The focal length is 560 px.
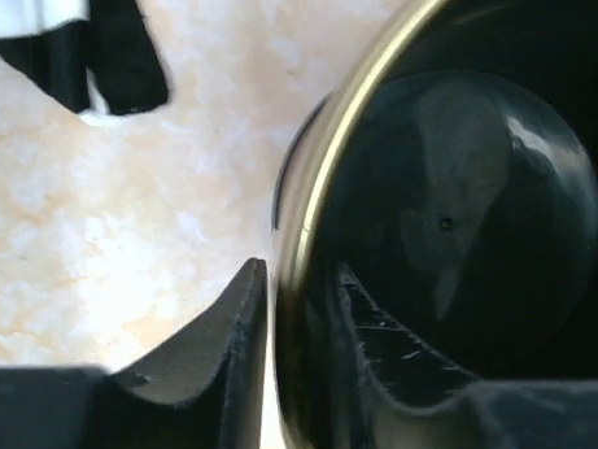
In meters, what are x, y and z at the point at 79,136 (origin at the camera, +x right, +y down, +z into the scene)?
(-0.150, -0.060, 0.380)

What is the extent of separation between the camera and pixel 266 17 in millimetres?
374

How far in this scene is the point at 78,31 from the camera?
0.35m

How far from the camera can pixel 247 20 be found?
14.72 inches

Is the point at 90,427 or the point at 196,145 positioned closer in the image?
the point at 90,427

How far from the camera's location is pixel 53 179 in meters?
0.38

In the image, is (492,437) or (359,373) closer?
(492,437)

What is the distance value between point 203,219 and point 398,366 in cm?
31.7

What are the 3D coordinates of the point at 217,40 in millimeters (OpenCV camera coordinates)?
(-56, -125, 375)

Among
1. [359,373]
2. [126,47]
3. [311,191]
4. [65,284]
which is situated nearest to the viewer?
[359,373]

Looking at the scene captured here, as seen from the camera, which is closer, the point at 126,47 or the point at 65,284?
the point at 126,47

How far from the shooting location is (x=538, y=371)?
0.885ft

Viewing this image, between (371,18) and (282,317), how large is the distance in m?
0.30

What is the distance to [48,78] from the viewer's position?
1.193 ft

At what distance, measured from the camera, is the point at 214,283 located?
1.289 ft

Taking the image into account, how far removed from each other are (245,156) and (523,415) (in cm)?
35.9

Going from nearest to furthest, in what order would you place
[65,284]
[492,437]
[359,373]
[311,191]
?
1. [492,437]
2. [359,373]
3. [311,191]
4. [65,284]

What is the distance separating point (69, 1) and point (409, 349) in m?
0.35

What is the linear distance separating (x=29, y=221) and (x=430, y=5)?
0.34 metres

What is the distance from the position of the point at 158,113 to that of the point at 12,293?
16.3 cm

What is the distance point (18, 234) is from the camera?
387 mm

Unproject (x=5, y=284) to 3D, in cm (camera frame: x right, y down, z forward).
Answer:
(-20.5, 4.2, 39.1)

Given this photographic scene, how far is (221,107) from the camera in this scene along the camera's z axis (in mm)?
380
